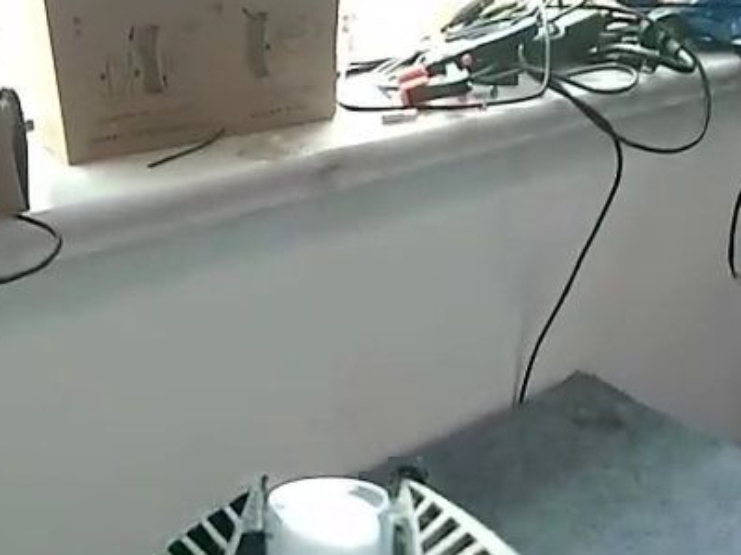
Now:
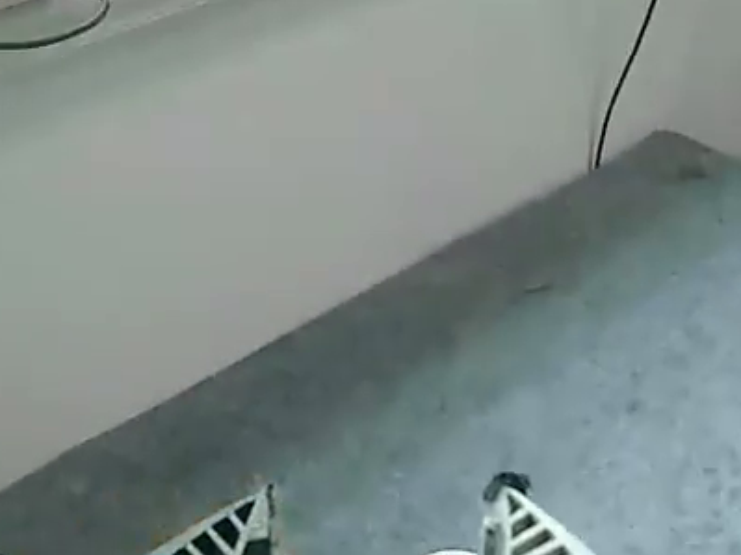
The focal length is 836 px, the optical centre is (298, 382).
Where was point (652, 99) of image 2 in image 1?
[576, 344]
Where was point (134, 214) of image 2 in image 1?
[60, 421]
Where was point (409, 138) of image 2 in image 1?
[346, 364]
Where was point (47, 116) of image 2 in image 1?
out of view
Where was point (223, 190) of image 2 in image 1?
[156, 402]
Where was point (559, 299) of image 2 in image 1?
hidden
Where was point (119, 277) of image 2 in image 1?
[34, 482]
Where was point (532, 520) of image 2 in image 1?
on the gripper
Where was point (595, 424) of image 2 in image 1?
out of view
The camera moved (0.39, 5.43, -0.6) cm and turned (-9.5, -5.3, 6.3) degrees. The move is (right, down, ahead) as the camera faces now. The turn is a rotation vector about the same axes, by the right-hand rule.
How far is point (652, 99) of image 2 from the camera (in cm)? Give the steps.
Match in image 1: (576, 344)
Lens distortion: small
With the camera's turn undone = (576, 344) rotated by (9.5, 5.3, -6.3) degrees = (659, 162)
Parallax in y = 162 - 99 = 63 px
Pixels from centre = 162 - 382 = -220 px
Depth = (focal length × move down - pixels from centre × move ahead) / parallax = (836 × 5.43 - (-220) × (-0.6)) / 63 = (4539.48 - 132) / 63 = 4407.48 / 63 = 70.0 cm
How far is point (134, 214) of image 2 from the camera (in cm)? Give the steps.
Match in image 1: (60, 421)
Lens distortion: small
With the camera's turn undone = (60, 421) rotated by (9.5, 5.3, -6.3) degrees = (139, 304)
Parallax in y = 304 - 214 = 90 px
Pixels from centre = 304 - 382 = -78 px
Depth = (focal length × move down - pixels from centre × move ahead) / parallax = (836 × 5.43 - (-78) × (-0.6)) / 90 = (4539.48 - 46.8) / 90 = 4492.68 / 90 = 49.9 cm
